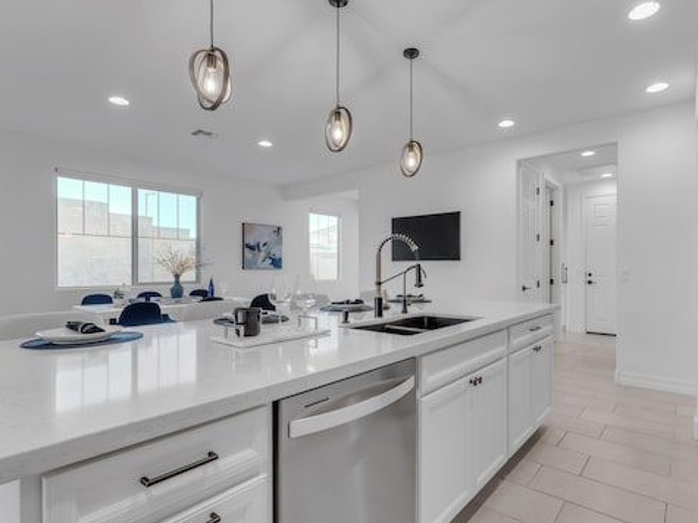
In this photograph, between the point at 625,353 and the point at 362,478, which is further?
the point at 625,353

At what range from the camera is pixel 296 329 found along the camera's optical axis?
64.6 inches

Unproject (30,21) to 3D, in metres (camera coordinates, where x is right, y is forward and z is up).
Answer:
(-1.94, 2.55, 1.48)

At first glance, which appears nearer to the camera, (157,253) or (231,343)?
(231,343)

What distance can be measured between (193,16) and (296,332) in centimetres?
212

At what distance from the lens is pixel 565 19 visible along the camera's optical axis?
2309 mm

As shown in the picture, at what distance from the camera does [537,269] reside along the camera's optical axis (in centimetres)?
498

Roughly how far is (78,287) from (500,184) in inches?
213

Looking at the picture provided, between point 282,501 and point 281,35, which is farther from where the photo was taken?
point 281,35

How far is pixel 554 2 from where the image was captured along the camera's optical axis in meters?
2.15

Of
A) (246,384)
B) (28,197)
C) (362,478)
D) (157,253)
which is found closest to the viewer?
(246,384)

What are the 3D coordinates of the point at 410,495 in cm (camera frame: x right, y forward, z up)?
(23, 139, -84)

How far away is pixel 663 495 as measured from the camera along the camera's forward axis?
1890 mm

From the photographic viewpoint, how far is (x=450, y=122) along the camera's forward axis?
4.09 metres

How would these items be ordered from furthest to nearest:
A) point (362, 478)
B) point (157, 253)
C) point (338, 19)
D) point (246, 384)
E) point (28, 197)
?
point (157, 253) > point (28, 197) > point (338, 19) > point (362, 478) > point (246, 384)

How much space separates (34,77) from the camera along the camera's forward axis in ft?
10.8

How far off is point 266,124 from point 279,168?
6.13 ft

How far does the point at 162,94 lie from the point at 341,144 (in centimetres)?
211

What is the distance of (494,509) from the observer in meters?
1.85

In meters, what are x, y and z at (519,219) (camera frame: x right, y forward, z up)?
(2.06, 4.51, 0.50)

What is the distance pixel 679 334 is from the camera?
3338 mm

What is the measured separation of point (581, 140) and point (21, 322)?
476cm

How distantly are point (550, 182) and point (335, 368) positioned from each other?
214 inches
